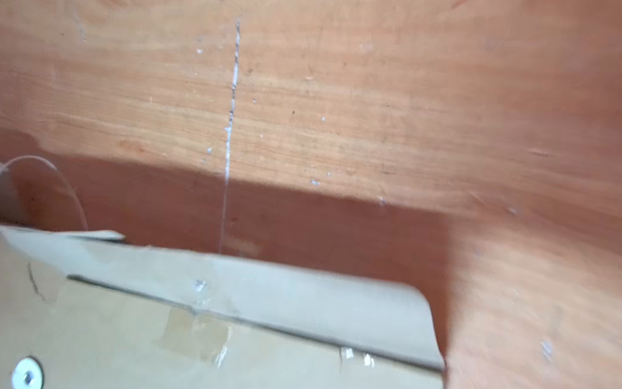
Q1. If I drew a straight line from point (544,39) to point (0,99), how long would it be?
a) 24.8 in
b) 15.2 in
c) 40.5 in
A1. b

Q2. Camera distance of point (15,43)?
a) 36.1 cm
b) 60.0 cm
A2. a

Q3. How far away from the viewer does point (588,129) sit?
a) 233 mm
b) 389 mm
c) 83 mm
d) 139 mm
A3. d

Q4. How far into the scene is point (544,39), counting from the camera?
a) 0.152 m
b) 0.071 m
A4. a

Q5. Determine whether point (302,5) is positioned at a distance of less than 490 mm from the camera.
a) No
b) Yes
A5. b

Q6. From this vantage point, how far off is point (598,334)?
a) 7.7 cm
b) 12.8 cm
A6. b

